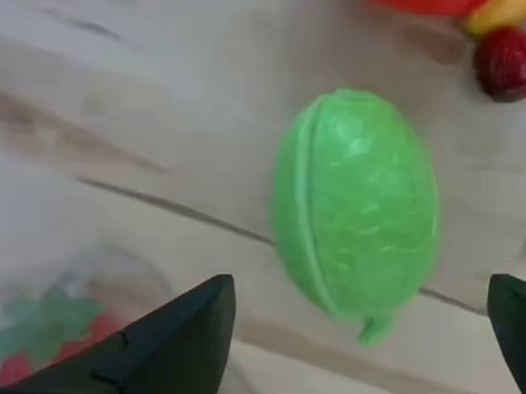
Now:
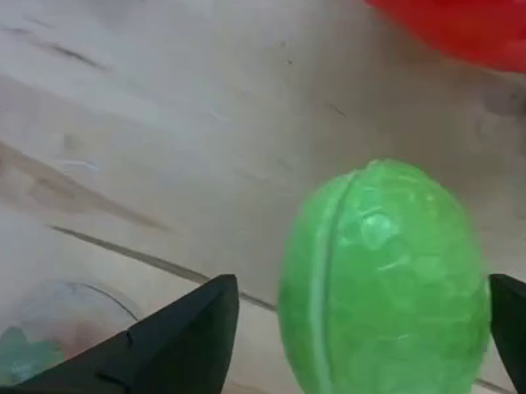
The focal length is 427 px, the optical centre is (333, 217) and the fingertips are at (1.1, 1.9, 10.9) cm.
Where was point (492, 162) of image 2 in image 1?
[434, 100]
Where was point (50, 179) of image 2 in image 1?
[74, 135]
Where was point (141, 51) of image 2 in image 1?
[149, 21]
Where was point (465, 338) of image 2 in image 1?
[420, 230]
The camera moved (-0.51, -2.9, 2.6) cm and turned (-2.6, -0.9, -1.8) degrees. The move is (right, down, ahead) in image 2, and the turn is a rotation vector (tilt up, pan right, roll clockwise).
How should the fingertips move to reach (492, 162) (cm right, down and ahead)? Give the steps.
In image 1: (434, 100)
Lens distortion: small
Without the rotation = (434, 100) rotated by (2.6, 0.9, 1.8) degrees = (447, 82)
Parallax in y = 82 − 162 = -80 px
Pixels from centre = 82 − 217 = -135 px
Depth = (focal length × move down − pixels from centre × move ahead) / parallax = (427 × (-2.9) − (-135) × 2.6) / (-80) = (-1238.3 − (-351)) / (-80) = -887.3 / (-80) = 11.1 cm
Right of the camera = (x − centre x) × depth / focal length = (492 − 333) × 11.1 / 427 = 4.1 cm
Down from the camera = (y − centre y) × depth / focal length = (162 − 217) × 11.1 / 427 = -1.4 cm
Offset = (right, down, depth) − fingertips = (4.1, -1.4, 11.1) − (1.1, 1.9, 10.9) = (3.0, -3.3, 0.2) cm
Between the fingers? no
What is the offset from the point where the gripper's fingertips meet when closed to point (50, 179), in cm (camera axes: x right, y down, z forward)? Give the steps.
In image 1: (74, 135)
Lens distortion: small
Without the rotation = (74, 135) rotated by (2.6, 0.9, 1.8) degrees = (84, 108)
Parallax in y = 108 − 179 = -71 px
Pixels from centre = 108 − 217 = -109 px
Depth = (focal length × move down − pixels from centre × move ahead) / parallax = (427 × (-2.9) − (-109) × 2.6) / (-71) = (-1238.3 − (-283.4)) / (-71) = -954.9 / (-71) = 13.4 cm
Right of the camera ≈ -9.0 cm
Down from the camera ≈ -1.2 cm
Offset = (right, down, depth) − fingertips = (-9.0, -1.2, 13.4) − (1.1, 1.9, 10.9) = (-10.1, -3.1, 2.5) cm
Between the fingers? no
